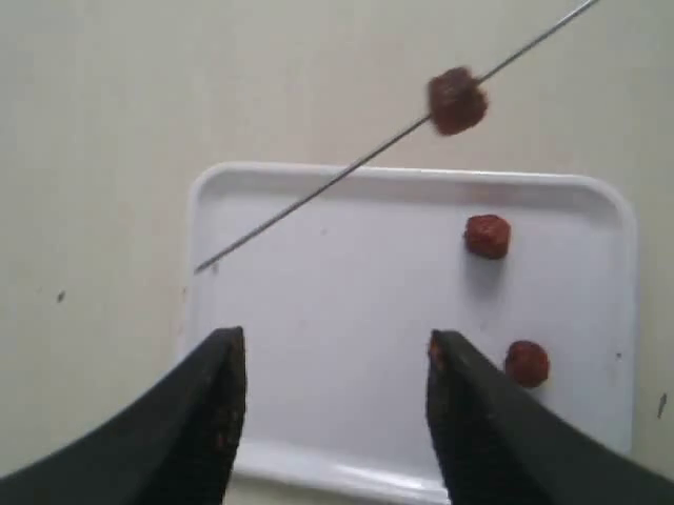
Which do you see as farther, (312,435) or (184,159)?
(184,159)

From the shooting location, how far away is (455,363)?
0.098 metres

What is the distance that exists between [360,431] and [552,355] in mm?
118

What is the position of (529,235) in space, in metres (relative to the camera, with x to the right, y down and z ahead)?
(0.110, 0.004, 0.296)

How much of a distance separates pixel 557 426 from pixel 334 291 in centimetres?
24.0

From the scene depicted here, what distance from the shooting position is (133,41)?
35.6 centimetres

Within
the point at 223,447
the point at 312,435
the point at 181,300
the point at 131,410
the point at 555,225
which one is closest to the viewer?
the point at 131,410

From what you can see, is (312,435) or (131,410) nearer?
(131,410)

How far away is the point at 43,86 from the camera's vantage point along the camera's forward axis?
1.208 feet

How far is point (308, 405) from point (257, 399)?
3.2 cm

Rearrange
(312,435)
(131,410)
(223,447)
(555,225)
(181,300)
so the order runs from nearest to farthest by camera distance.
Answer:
(131,410) < (223,447) < (555,225) < (312,435) < (181,300)

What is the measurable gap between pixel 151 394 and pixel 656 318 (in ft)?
0.932

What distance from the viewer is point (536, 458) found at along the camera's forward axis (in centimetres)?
7.0

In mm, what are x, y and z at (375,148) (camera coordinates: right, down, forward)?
(25, -49, 319)

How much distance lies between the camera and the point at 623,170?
291mm

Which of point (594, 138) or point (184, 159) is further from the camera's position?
point (184, 159)

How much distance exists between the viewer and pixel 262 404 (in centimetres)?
32.2

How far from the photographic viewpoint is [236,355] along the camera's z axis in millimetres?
108

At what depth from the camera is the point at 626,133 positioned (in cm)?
29.2

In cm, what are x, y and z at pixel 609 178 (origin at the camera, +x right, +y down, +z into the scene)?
(15.3, -2.8, 29.2)

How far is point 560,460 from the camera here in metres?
0.069

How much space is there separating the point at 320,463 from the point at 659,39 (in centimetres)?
31.0

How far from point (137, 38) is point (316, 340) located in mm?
236
